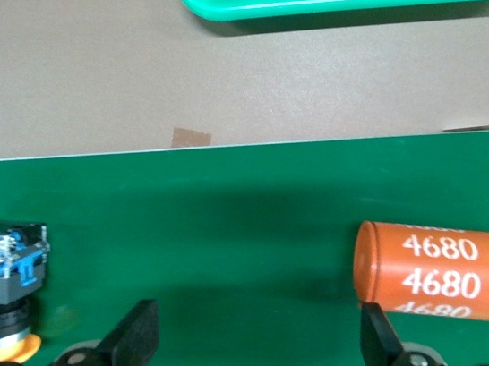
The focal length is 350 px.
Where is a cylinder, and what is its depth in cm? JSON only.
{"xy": [411, 268], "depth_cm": 16.2}
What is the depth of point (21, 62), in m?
0.260
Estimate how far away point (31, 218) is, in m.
0.201
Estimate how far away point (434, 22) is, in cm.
24.7
